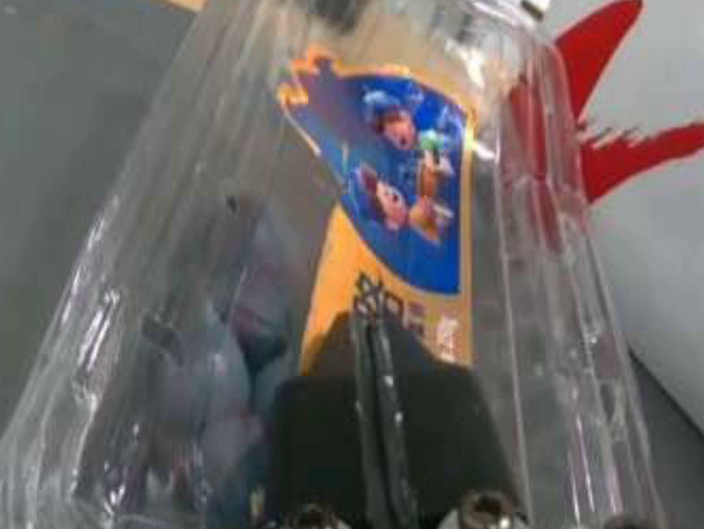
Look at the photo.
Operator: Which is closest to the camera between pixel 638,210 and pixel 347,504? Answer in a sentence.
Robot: Pixel 347,504 is closest.
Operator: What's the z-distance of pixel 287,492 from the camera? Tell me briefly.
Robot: 10.8 cm from the camera.
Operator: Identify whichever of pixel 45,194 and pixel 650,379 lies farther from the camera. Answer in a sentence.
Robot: Pixel 650,379 is the farther one.
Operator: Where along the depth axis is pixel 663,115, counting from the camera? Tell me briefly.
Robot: Close to 29.9 cm.
